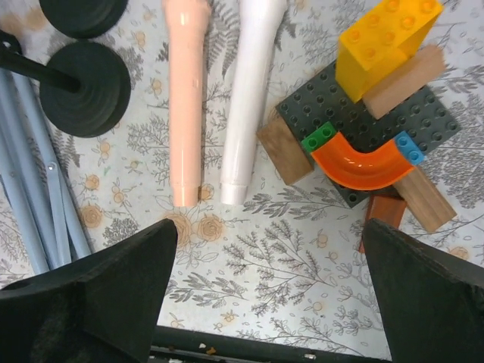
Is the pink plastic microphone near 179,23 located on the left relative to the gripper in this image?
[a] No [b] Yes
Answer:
[b]
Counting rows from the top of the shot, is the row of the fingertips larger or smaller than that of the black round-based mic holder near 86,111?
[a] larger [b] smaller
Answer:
[a]
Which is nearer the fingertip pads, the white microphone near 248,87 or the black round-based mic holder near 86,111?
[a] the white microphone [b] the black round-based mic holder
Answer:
[a]
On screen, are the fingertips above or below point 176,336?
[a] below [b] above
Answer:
[b]
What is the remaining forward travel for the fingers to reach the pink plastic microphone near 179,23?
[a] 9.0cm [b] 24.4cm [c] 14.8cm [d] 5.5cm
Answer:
[b]
